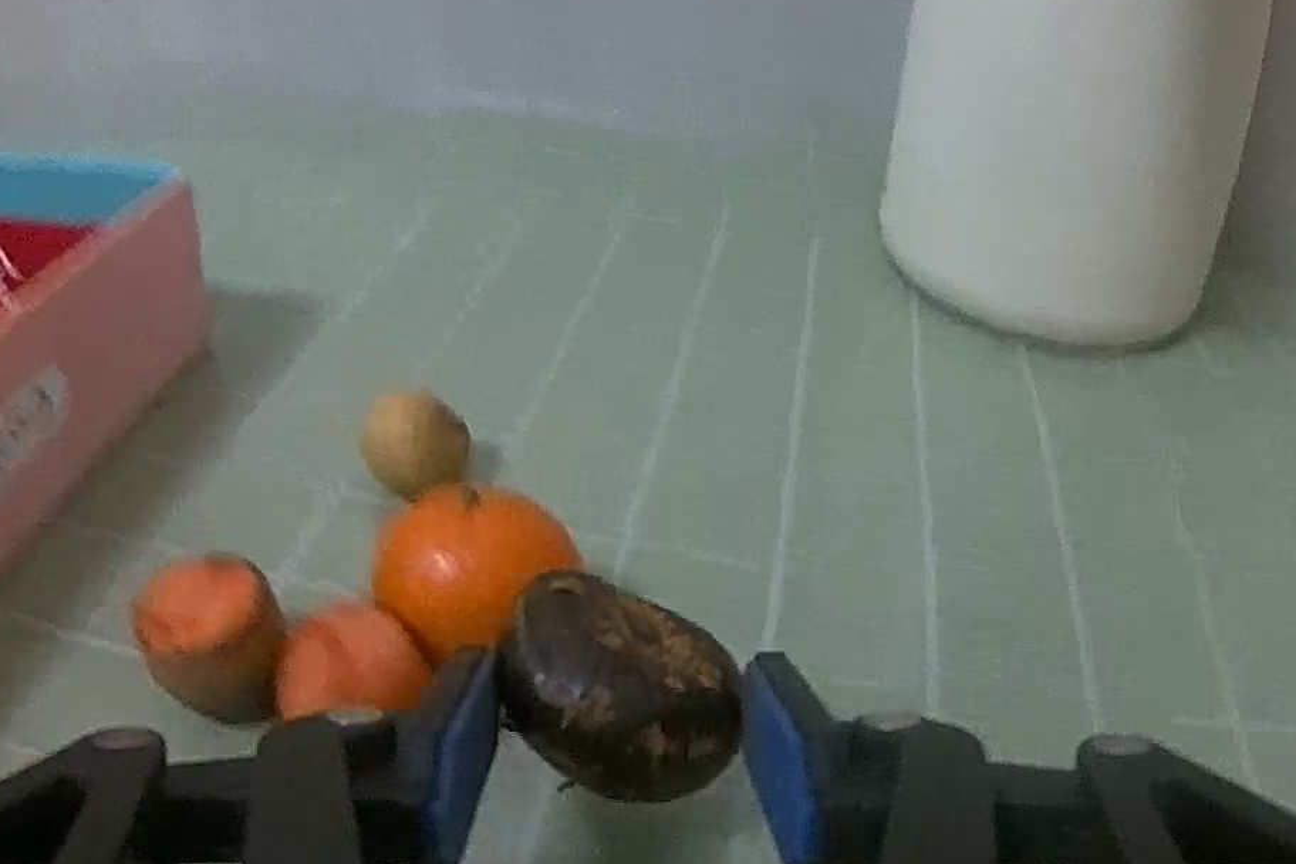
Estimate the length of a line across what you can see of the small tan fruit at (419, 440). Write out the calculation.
Physical size: about 2.7 cm
Edges: (362, 460), (466, 424)
Size in pixels = sqrt((466 - 362)^2 + (460 - 424)^2) = 110 px
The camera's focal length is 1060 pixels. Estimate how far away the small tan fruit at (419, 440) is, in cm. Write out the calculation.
Depth = focal length * physical size / size in pixels = 1060 * 2.7 / 110 = 26.0 cm
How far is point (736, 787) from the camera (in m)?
0.198
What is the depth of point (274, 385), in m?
0.310
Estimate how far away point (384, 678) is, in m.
0.183
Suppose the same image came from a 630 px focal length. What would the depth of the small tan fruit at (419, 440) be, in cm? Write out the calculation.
Depth = focal length * physical size / size in pixels = 630 * 2.7 / 110 = 15.5 cm
